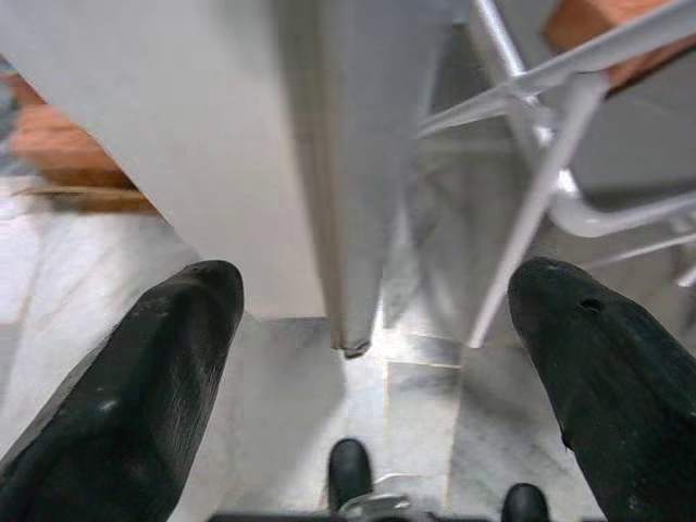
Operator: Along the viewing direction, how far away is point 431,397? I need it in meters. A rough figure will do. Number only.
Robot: 0.70
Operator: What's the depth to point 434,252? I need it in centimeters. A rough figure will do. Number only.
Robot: 78
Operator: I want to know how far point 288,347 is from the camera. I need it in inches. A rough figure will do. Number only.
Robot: 29
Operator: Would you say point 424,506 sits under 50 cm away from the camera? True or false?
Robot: false
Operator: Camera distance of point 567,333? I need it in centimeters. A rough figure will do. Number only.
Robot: 8
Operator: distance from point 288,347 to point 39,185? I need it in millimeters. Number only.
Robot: 597
